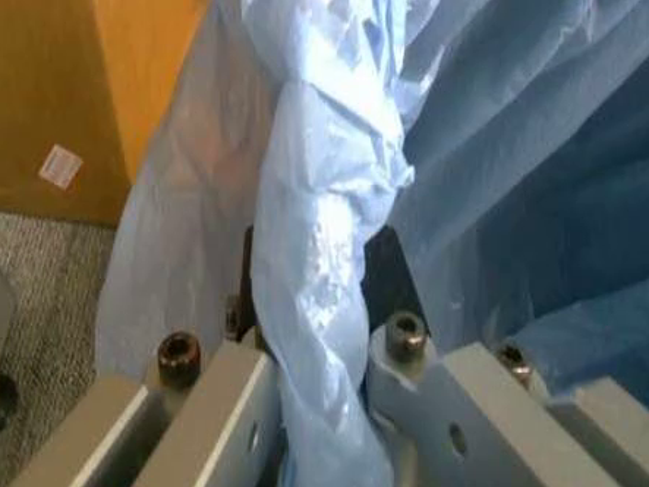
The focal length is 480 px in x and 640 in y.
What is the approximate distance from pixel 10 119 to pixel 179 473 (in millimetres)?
428

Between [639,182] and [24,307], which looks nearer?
[639,182]

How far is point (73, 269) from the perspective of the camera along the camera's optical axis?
47.8 cm

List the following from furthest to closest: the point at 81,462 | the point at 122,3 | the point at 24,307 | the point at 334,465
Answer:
the point at 24,307 > the point at 122,3 > the point at 334,465 > the point at 81,462

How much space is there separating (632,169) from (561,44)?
0.062 meters

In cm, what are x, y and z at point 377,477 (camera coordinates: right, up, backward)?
(1.0, -3.3, -9.4)

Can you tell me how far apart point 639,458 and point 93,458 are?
81 millimetres

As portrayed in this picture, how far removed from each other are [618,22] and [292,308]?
0.171 metres

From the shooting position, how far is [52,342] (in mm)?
443

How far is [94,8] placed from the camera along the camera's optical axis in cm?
32.3

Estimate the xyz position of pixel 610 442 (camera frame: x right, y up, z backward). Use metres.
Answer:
(0.043, -0.022, -0.077)

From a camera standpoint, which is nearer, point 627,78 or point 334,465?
point 334,465

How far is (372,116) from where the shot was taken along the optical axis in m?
0.096

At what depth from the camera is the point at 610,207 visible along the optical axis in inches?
9.14

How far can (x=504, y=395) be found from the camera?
0.265 ft

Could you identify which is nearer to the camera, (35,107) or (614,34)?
(614,34)

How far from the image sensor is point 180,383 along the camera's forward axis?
92 mm

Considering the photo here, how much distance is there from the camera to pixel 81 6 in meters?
0.320

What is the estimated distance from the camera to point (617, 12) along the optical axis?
18.4 cm

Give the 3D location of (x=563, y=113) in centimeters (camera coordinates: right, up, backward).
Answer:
(9.7, 4.0, -20.4)

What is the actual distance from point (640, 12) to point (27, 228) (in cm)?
53.6

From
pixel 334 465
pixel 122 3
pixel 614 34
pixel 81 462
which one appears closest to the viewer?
pixel 81 462

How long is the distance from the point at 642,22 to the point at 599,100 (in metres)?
0.024
